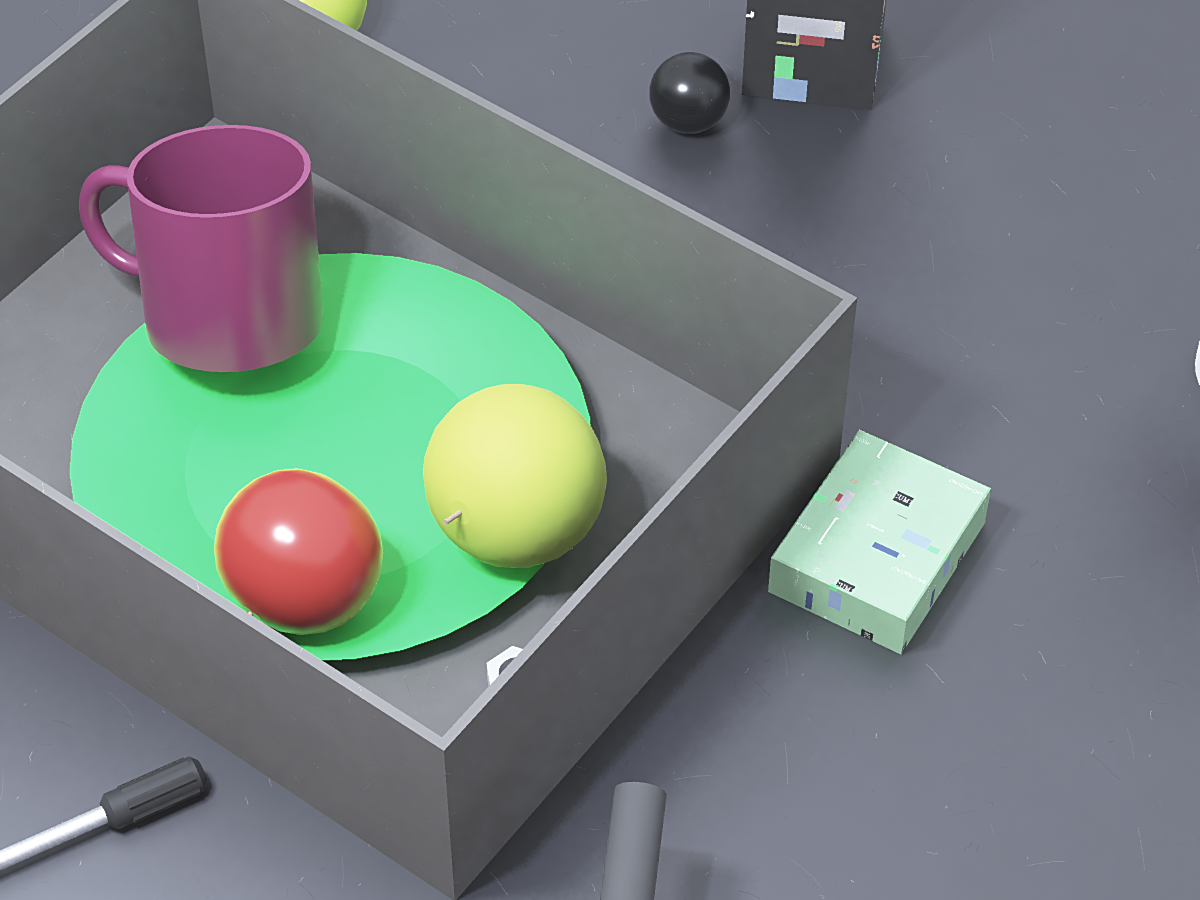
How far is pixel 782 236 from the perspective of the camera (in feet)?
4.861

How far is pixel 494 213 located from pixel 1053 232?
0.960 ft

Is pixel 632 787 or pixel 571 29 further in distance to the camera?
pixel 571 29

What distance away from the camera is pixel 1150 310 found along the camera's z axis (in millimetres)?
1451

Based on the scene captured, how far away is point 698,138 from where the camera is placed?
5.005 feet

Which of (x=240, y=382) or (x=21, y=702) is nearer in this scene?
(x=21, y=702)

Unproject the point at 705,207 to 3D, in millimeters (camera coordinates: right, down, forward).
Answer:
(55, -126, 1494)

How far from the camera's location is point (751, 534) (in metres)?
1.332

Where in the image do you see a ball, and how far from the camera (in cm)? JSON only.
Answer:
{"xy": [689, 92], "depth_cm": 149.5}

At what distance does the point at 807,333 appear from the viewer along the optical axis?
132.9 cm

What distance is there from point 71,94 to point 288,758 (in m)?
0.372

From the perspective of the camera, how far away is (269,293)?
134.9cm

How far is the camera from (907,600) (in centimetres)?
130.4

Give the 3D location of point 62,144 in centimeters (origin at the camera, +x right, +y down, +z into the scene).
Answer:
(-26.7, -15.2, 142.8)

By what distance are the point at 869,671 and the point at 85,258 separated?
46.0 centimetres

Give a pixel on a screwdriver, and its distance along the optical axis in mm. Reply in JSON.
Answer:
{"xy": [120, 807], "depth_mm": 1248}

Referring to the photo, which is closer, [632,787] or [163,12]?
[632,787]

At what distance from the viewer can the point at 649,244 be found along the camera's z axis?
53.54 inches

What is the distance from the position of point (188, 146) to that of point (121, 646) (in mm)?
255
